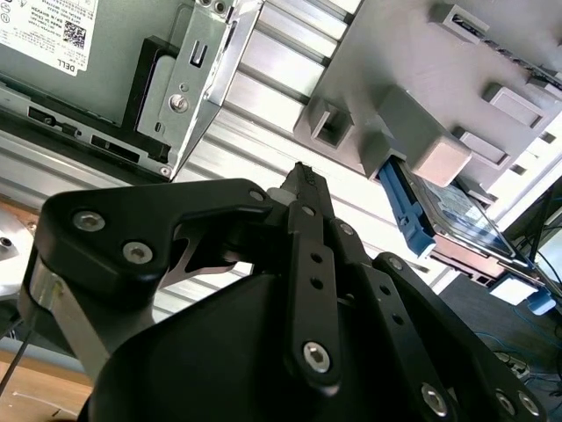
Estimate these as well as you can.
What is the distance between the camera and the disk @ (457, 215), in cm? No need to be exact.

27 centimetres

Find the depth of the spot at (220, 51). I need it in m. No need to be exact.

0.16 metres

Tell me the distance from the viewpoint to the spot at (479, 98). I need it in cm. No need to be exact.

32 centimetres

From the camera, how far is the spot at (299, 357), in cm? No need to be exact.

6 centimetres

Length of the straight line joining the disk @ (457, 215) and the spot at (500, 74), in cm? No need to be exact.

15 centimetres

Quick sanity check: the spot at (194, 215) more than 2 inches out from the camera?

yes

